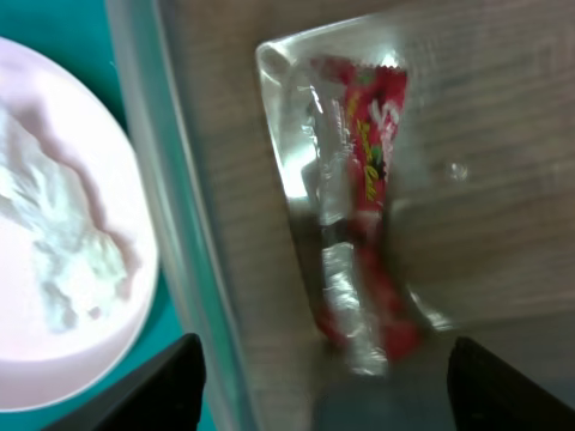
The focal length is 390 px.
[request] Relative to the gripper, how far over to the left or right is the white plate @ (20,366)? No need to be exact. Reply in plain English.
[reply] The side-to-side move that centers the gripper on the white plate @ (20,366) is 17 cm left.
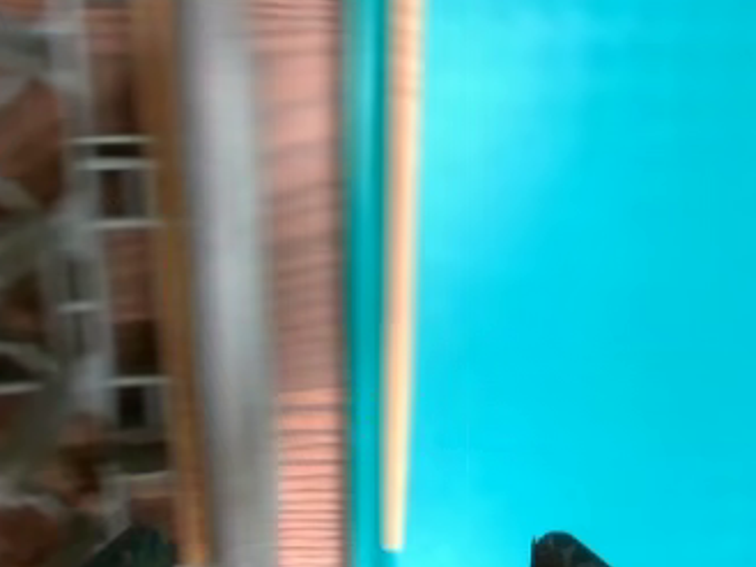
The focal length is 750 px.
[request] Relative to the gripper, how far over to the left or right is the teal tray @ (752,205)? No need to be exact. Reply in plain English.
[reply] The side-to-side move that centers the gripper on the teal tray @ (752,205) is 15 cm right.
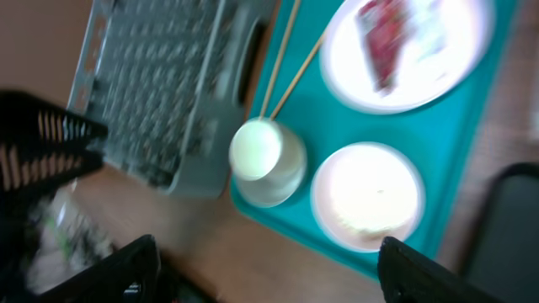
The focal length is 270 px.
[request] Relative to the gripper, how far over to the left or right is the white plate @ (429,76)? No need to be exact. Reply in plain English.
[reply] The side-to-side move that centers the gripper on the white plate @ (429,76) is 19 cm right.
